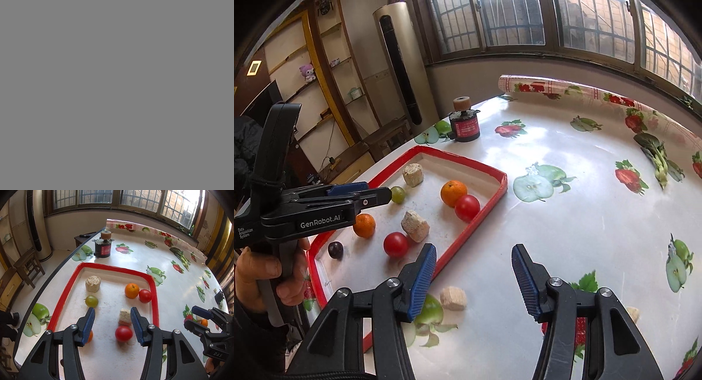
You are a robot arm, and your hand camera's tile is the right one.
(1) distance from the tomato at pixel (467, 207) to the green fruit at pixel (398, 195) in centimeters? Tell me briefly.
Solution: roughly 11.9 centimetres
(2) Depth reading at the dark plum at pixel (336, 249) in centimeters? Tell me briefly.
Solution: Looks like 20.3 centimetres.
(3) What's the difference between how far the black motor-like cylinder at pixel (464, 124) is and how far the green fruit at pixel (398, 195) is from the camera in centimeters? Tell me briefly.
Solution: It's 7.4 centimetres farther away.
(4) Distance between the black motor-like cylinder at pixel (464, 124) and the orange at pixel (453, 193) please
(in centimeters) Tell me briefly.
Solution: Around 17.5 centimetres.
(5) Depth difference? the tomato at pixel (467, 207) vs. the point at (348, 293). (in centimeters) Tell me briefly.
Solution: 14.7 centimetres, approximately.
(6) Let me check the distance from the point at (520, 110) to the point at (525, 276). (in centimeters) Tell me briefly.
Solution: I'd say 45.7 centimetres.
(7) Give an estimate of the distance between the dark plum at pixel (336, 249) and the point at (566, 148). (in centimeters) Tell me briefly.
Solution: It comes to 42.5 centimetres.
